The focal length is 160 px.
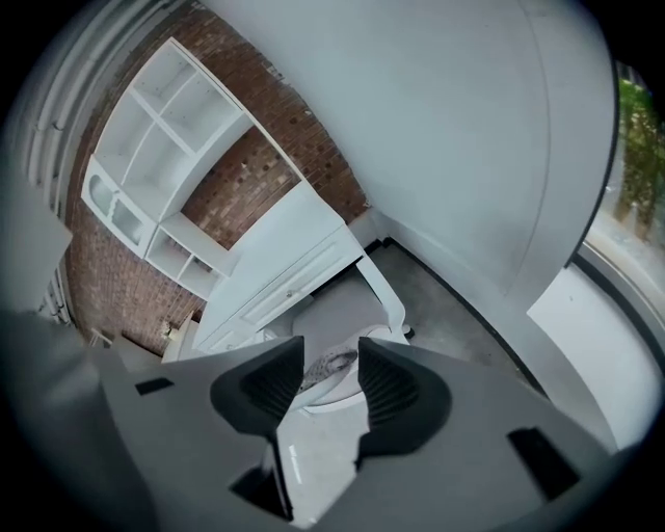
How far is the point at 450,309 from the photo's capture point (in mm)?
742

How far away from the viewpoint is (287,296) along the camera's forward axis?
537mm

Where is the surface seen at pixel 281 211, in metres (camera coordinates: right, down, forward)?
(-0.312, -0.307, 0.877)

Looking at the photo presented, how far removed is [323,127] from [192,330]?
1902 mm

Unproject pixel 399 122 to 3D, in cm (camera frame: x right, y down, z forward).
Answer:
(18.5, -40.0, 33.6)

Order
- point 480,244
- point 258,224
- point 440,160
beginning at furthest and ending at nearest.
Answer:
point 258,224 → point 480,244 → point 440,160

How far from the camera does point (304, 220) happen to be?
2.062ft

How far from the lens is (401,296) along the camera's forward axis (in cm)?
96.9

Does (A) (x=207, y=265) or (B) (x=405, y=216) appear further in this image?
(A) (x=207, y=265)

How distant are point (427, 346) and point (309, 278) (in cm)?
71.9

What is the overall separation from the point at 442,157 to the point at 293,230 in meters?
0.572

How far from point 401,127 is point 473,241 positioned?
0.410 meters

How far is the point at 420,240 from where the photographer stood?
2.575 feet

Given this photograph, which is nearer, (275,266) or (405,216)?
(275,266)

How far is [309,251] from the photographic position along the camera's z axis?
48.7cm

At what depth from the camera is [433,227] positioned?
22.75 inches

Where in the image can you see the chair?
(339, 317)

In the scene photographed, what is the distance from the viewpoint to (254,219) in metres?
0.981
